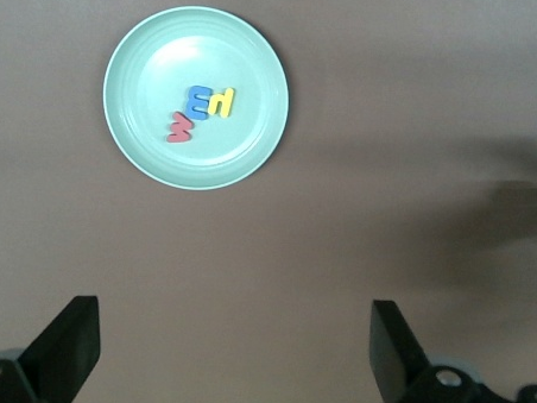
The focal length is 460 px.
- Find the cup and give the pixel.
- Not visible.
- Can you see a green plate?
- Yes.
